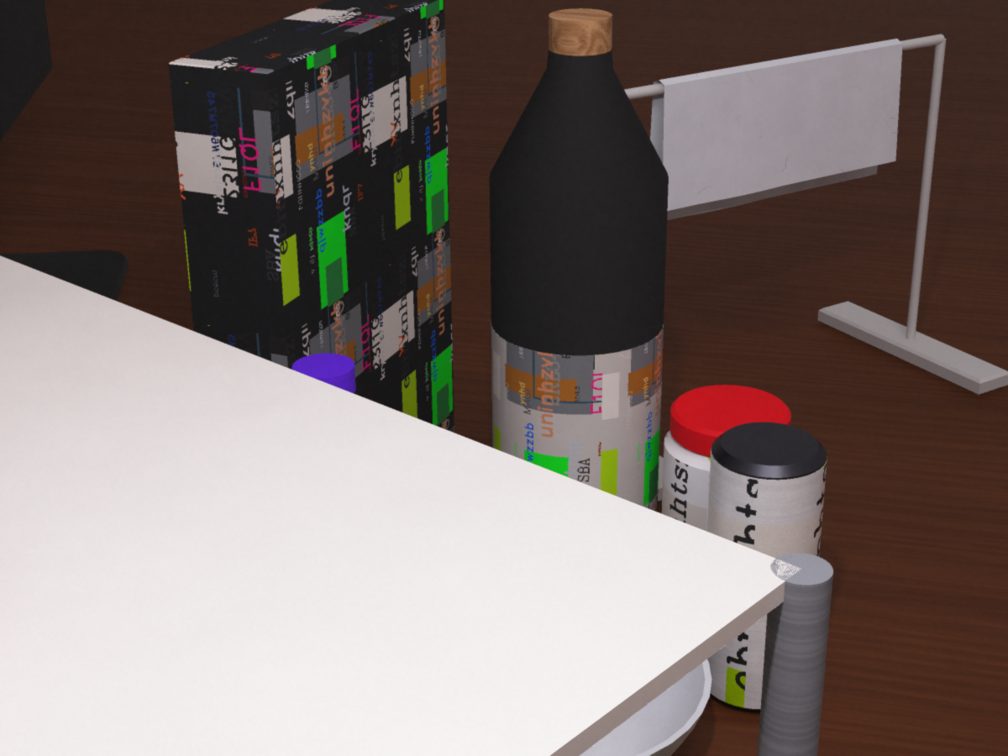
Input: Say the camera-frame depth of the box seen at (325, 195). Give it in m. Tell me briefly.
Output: Looks like 0.852 m.
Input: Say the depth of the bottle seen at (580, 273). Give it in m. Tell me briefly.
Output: Looks like 0.771 m.
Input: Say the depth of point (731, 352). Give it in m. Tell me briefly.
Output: Looks like 1.179 m.
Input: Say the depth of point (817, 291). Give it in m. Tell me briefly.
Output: Looks like 1.288 m.
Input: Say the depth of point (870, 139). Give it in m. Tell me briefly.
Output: Looks like 1.066 m.
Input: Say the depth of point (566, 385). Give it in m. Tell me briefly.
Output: Looks like 0.796 m.
